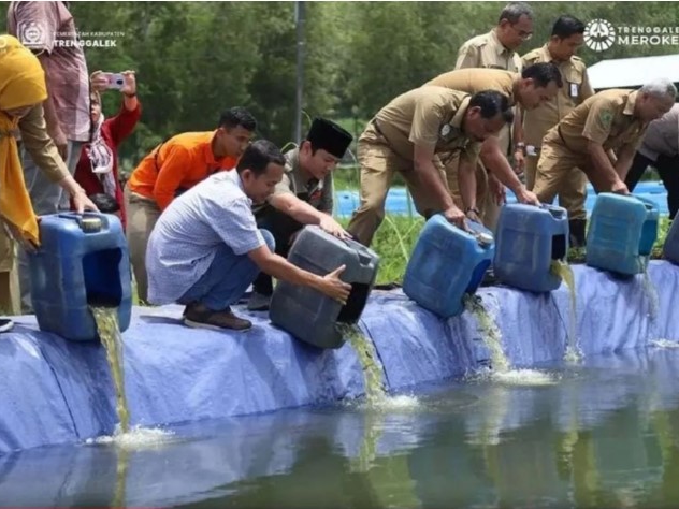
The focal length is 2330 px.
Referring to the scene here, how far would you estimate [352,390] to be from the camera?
11.1m

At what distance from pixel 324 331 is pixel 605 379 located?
89.4 inches

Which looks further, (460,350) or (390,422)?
(460,350)

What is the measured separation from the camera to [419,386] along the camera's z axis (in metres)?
11.8

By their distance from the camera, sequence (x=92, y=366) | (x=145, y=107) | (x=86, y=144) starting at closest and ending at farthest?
(x=92, y=366) < (x=86, y=144) < (x=145, y=107)

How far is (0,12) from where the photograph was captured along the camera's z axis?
36163mm

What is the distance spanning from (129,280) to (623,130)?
598 cm

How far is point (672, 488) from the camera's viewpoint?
824 centimetres

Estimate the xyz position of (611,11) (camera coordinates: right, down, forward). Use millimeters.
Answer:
(5192, -4639, 44382)

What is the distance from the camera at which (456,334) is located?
12473 millimetres

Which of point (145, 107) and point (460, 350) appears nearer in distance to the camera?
point (460, 350)

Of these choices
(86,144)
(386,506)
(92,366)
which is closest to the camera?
(386,506)

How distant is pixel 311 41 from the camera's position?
1764 inches

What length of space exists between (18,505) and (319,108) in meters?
36.6

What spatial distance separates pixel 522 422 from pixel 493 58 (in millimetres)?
4924

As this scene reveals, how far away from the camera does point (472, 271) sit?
12164mm

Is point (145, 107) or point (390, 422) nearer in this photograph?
point (390, 422)

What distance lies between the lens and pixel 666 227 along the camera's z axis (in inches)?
718

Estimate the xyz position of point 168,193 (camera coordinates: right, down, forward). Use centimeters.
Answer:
(-88, -31, 1195)

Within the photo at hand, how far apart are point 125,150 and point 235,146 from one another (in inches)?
1176

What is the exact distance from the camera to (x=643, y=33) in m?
41.9

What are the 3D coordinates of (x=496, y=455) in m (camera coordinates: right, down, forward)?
(0.62, 0.79, 9.19)

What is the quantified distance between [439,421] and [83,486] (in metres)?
2.51
